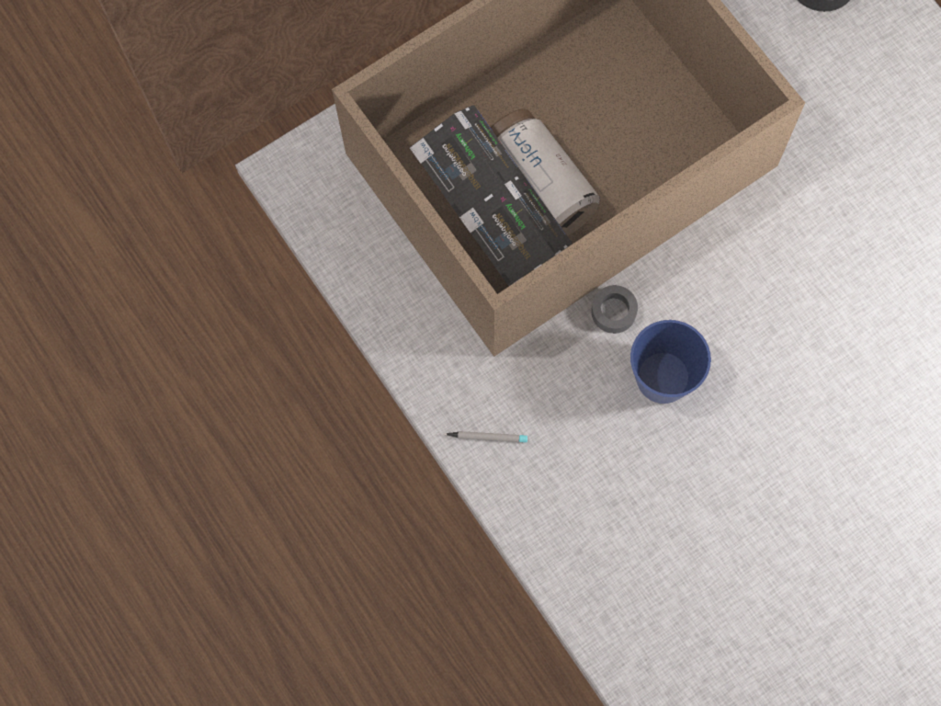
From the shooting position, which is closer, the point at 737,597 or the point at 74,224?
the point at 737,597

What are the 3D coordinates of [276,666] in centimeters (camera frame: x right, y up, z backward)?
(-29.0, -46.8, -239.6)

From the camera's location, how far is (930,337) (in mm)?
1795

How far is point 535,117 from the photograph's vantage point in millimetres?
1873

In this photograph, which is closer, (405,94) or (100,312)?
(405,94)

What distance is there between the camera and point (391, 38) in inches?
104.81

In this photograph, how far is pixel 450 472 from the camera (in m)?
1.76

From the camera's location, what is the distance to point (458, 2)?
2.70 m

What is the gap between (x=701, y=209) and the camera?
5.925 ft

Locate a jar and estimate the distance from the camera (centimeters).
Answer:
(548, 169), 176.9 centimeters

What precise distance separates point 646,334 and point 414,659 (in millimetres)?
863

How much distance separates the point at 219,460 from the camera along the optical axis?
248.6cm

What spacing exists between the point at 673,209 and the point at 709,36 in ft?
0.68

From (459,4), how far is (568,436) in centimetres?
116.1

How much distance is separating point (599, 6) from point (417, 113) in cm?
25.8

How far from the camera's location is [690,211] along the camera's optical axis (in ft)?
5.86

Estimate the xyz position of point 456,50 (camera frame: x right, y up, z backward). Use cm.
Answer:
(-1.6, 33.6, -178.1)

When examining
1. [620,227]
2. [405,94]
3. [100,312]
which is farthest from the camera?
[100,312]

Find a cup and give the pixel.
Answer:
[669, 360]
